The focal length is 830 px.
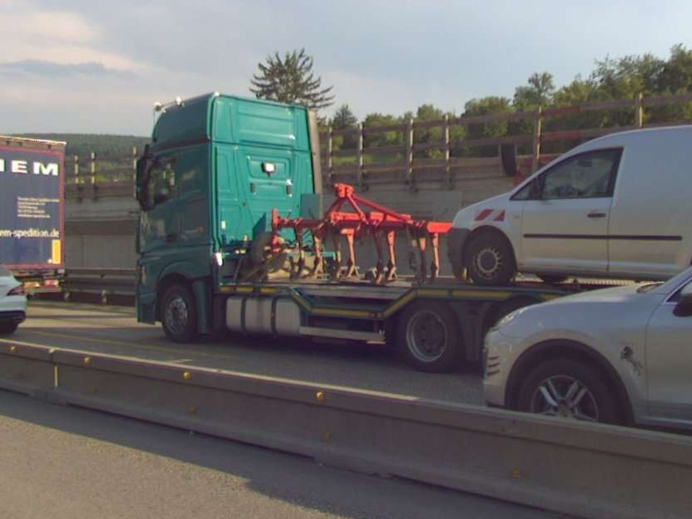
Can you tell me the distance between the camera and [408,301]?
9.88m

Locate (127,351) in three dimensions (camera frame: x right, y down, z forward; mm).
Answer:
(-3205, 1310, 12289)

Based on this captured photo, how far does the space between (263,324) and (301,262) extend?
1187 millimetres

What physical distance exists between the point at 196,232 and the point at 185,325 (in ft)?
4.71

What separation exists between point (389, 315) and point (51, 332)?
7.90 m

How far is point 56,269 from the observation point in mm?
20567

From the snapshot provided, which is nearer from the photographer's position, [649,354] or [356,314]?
[649,354]

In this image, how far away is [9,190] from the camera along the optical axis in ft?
64.5

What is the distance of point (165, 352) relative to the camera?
476 inches

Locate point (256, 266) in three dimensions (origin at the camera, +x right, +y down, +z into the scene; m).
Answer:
(-1.29, 0.11, 12.13)

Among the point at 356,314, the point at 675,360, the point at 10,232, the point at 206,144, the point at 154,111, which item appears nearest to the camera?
the point at 675,360

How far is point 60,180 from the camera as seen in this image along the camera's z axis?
66.8 feet

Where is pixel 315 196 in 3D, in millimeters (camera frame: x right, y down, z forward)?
(-485, -965, 12930)

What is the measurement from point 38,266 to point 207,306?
30.2 feet

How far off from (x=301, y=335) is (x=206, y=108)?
12.3 ft

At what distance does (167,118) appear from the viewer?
13280 mm

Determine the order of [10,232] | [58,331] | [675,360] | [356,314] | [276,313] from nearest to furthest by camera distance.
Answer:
[675,360] → [356,314] → [276,313] → [58,331] → [10,232]

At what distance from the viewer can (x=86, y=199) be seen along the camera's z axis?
3036 cm

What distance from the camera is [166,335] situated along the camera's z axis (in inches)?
515

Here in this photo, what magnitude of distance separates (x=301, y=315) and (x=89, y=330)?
628 centimetres

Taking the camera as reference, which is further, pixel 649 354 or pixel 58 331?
pixel 58 331

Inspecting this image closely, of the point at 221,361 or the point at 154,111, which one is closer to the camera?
the point at 221,361

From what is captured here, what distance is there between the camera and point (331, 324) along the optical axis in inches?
427
